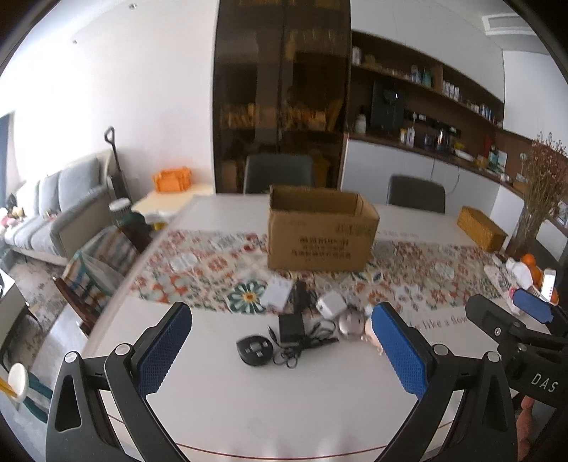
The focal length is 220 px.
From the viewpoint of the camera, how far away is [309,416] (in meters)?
0.234

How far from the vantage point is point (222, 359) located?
0.308 meters

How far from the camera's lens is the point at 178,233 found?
617 mm

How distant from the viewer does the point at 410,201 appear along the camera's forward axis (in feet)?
2.920

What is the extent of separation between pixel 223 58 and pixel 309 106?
0.643m

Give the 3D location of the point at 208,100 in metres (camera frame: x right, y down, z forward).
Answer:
(-0.582, -1.115, 1.395)

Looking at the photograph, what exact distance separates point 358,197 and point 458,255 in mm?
454

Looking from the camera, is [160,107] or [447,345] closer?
[447,345]

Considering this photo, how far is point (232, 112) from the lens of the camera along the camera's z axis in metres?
1.199

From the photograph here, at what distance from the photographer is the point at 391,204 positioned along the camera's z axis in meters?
0.890

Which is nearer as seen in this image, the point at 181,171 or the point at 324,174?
the point at 324,174

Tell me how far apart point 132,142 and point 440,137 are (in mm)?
2635

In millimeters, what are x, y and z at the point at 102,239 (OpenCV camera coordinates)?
(-497, -6, 456)

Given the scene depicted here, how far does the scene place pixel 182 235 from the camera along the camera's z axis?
0.610 m

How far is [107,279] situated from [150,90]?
179.0 centimetres

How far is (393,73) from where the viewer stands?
103.6 cm

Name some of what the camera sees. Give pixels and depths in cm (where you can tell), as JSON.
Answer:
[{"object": "open cardboard box", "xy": [319, 231], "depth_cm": 43.4}, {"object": "sofa", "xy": [53, 213]}]

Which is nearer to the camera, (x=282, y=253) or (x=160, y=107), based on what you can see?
(x=282, y=253)
